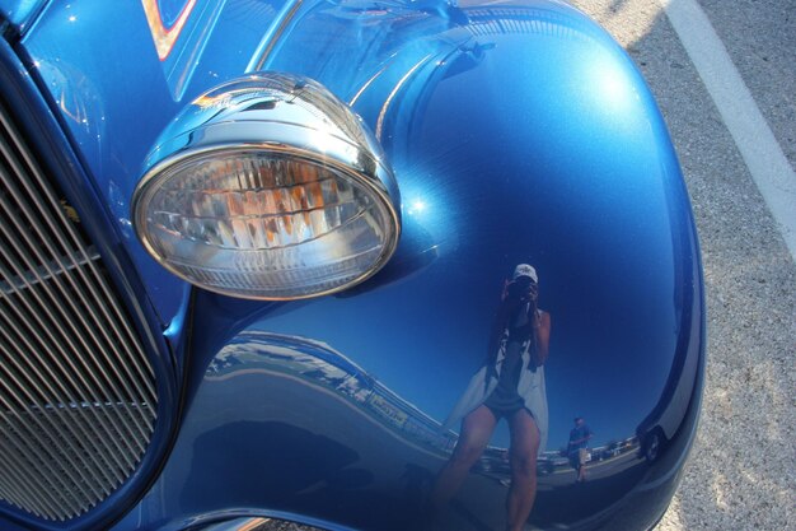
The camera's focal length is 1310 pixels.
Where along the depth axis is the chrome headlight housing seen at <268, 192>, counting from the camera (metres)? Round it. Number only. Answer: 1.07
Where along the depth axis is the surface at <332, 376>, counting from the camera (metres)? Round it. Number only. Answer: 1.18
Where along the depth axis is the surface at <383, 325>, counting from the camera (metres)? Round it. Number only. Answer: 1.16
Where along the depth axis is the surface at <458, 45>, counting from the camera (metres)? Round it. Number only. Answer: 1.38
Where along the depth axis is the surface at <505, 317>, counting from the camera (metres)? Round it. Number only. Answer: 1.15
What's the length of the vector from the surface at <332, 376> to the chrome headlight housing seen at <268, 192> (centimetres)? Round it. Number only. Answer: 20
